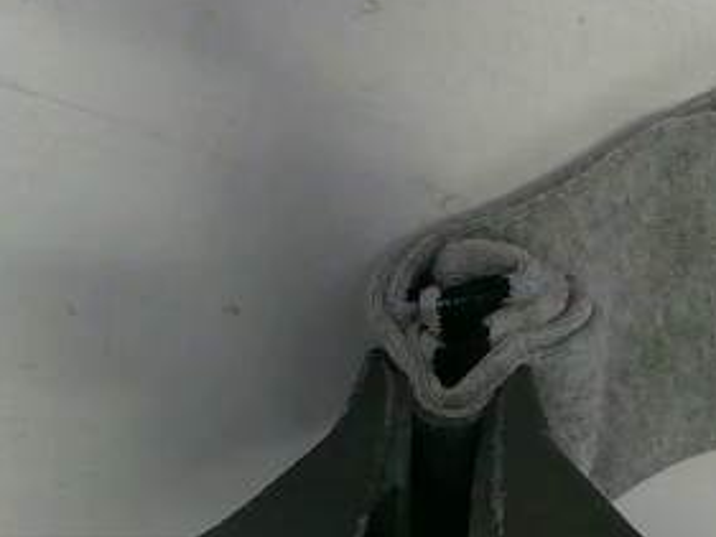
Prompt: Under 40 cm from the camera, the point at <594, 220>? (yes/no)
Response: Yes.

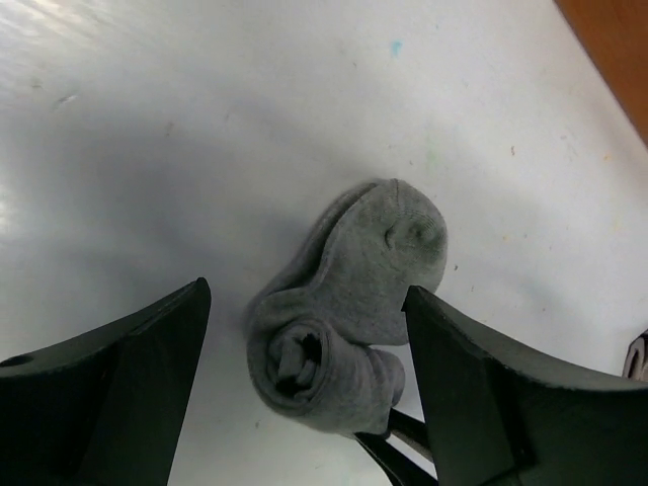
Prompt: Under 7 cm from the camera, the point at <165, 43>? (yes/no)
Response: No.

